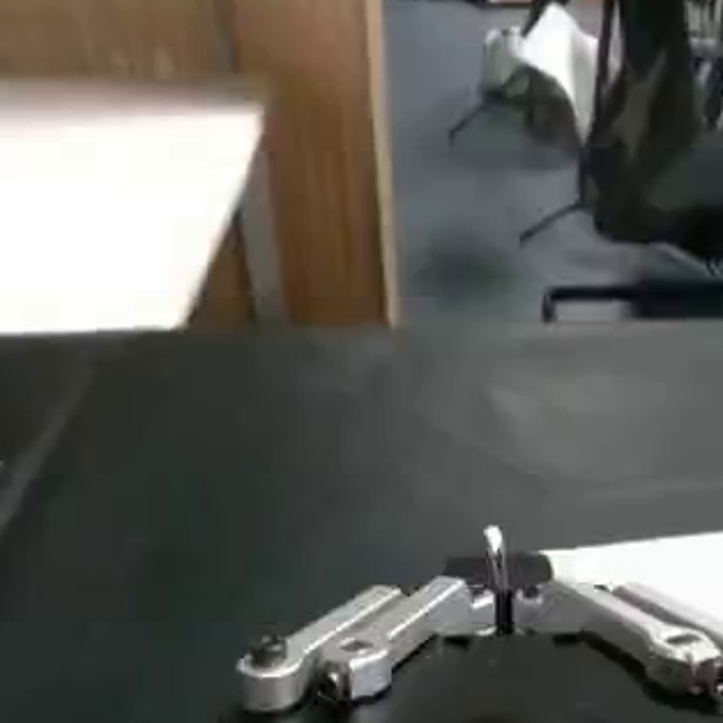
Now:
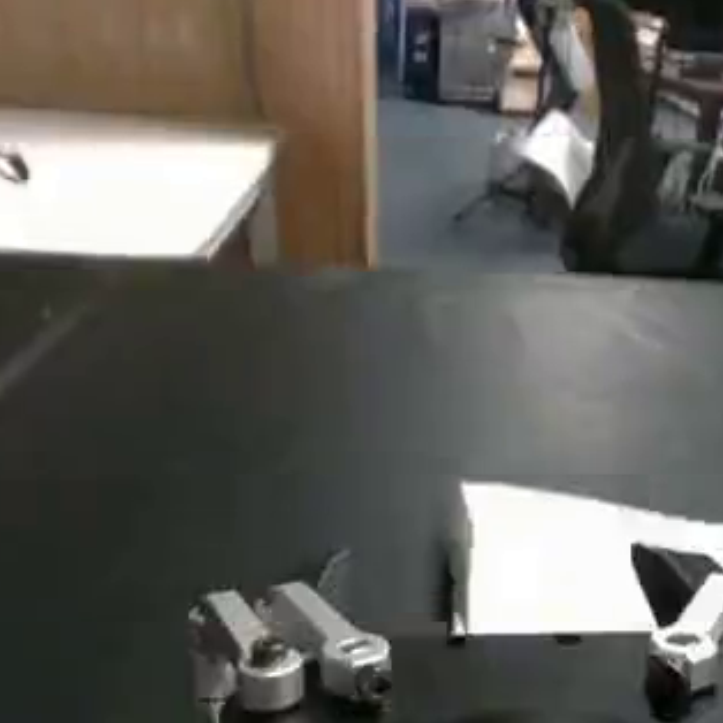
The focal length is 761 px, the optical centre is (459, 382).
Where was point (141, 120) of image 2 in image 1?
[98, 84]
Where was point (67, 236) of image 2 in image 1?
[18, 292]
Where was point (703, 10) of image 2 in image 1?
out of view
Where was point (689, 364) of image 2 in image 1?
out of view
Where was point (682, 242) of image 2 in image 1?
out of view
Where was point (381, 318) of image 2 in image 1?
[452, 430]
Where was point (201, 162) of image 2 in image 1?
[176, 146]
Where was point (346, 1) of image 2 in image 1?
out of view
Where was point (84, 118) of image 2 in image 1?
[28, 85]
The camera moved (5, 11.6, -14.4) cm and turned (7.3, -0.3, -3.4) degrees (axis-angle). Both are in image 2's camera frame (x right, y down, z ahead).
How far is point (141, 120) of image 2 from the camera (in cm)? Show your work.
Same point in image 1: (98, 84)
Lens distortion: small
Without the rotation = (98, 84) rotated by (-7.3, 0.3, 3.4) degrees = (132, 172)
Shift in y = 172 - 120 = 52 px
Pixels from centre = 172 - 382 = -210 px
Depth = (focal length · move down - pixels from centre · move ahead) / shift = (761 · 11.6 - (-210) · (-14.4)) / 52 = (8827.6 - 3024) / 52 = 5803.6 / 52 = 111.6 cm
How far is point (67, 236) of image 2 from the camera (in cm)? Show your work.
Same point in image 1: (18, 292)
Lens distortion: small
Without the rotation = (18, 292) rotated by (-7.3, 0.3, 3.4) degrees = (30, 364)
Shift in y = 364 - 236 = 128 px
Pixels from centre = 364 - 382 = -18 px
Depth = (focal length · move down - pixels from centre · move ahead) / shift = (761 · 11.6 - (-18) · (-14.4)) / 128 = (8827.6 - 259.2) / 128 = 8568.4 / 128 = 66.9 cm
